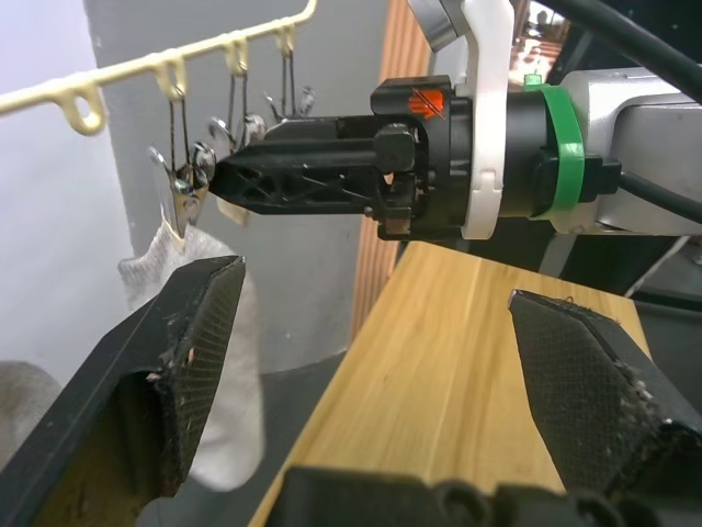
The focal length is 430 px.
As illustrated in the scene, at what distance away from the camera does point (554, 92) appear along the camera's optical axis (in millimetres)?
146

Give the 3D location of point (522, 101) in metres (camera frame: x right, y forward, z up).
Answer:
(0.058, 0.143, 0.054)

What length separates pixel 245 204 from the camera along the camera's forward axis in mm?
155

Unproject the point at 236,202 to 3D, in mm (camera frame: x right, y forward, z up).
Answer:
(-41, 156, 22)

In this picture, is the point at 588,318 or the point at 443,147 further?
the point at 443,147

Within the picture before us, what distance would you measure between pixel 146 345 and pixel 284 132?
0.120 meters

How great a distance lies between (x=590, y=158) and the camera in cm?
13.0

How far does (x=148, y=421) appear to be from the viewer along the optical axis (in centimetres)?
6.4

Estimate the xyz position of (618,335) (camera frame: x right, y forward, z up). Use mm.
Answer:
(48, 76, -13)

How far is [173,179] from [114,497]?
0.363 ft

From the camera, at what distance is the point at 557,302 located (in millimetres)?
94

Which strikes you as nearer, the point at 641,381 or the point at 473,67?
the point at 641,381

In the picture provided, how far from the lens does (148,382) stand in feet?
0.201

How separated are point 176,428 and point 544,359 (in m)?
0.072

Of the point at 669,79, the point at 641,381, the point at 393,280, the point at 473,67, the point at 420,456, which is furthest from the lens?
the point at 393,280

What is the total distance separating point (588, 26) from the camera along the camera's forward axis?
0.095 metres

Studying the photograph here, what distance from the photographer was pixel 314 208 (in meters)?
0.151

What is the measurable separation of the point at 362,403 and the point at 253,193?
269mm

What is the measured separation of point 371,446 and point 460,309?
7.89 inches

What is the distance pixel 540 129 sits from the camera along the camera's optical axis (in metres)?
0.138

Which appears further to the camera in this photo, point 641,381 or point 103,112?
point 103,112

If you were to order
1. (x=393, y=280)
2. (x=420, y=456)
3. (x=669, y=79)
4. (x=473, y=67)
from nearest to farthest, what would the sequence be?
(x=669, y=79) → (x=473, y=67) → (x=420, y=456) → (x=393, y=280)

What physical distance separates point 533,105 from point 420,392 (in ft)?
0.973
